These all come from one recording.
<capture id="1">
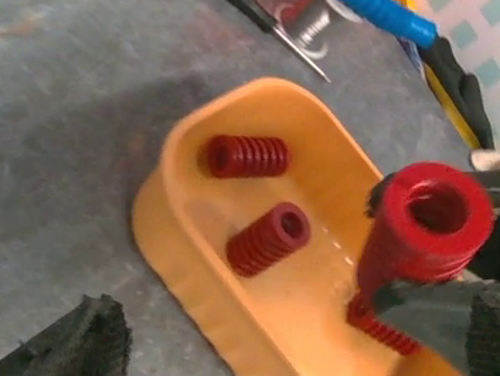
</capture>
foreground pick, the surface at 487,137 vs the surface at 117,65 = surface at 117,65
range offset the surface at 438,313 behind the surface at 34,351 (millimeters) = 75
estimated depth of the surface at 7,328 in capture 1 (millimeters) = 270
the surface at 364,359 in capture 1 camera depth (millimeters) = 387
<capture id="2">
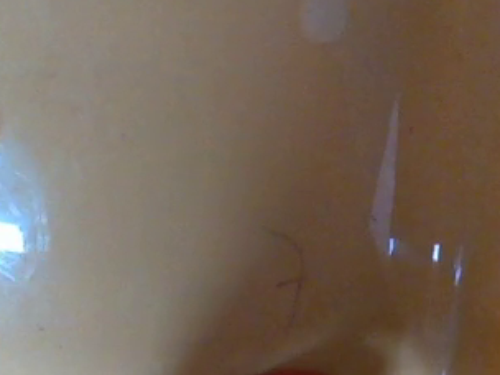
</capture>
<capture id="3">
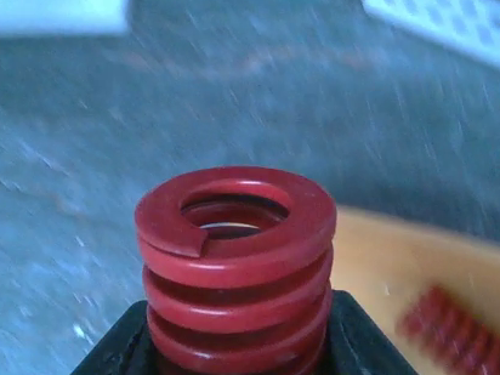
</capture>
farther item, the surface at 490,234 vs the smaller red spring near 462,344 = surface at 490,234
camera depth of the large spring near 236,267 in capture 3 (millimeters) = 68
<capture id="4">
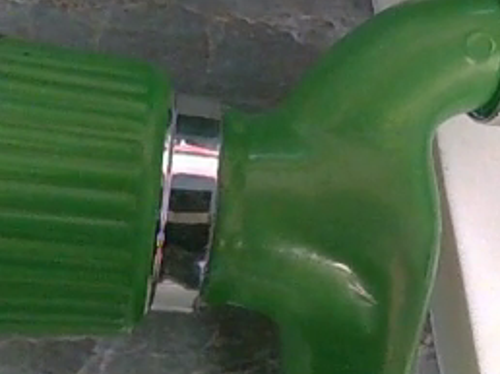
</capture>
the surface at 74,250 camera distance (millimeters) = 91
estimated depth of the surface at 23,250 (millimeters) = 90
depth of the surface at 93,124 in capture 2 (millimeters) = 80
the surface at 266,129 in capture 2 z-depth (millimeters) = 82
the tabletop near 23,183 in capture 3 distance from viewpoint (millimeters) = 271
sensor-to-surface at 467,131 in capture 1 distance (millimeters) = 664
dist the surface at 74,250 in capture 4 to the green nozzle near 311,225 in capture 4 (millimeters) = 29
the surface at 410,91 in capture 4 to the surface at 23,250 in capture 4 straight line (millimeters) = 52
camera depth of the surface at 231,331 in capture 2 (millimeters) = 93
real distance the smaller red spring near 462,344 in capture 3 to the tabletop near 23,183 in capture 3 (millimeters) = 243
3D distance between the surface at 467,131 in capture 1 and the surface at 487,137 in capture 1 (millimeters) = 33
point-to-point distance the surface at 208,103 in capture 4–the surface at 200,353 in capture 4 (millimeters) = 45
